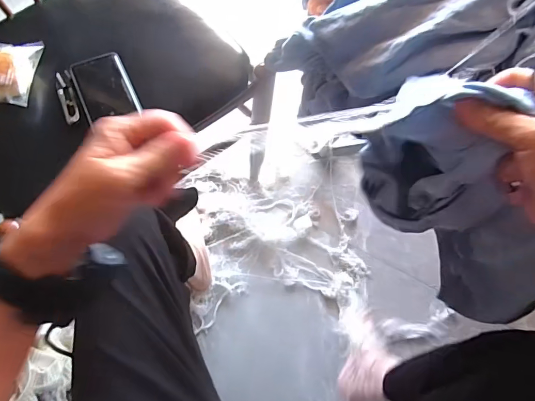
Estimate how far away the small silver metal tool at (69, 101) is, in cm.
59.2
